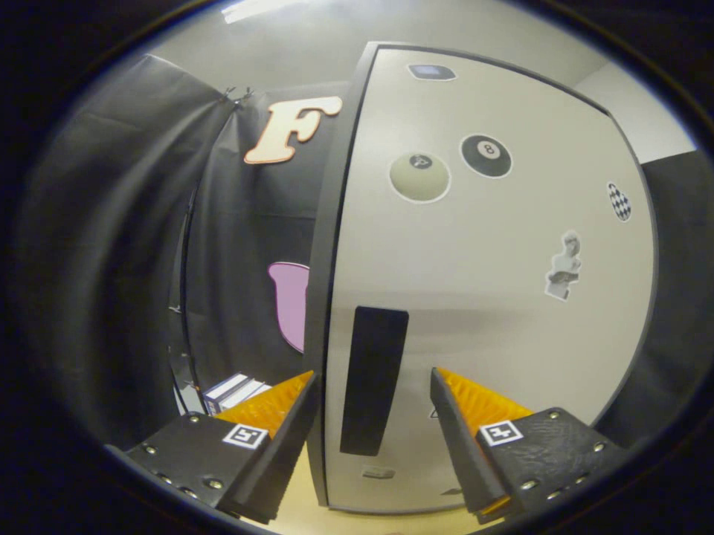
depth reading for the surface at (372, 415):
148 mm
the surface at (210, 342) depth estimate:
666 mm
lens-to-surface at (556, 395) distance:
133 mm
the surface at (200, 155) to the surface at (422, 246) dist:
899 mm
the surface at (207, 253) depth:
673 mm
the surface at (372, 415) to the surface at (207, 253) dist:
736 mm
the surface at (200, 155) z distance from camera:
645 mm
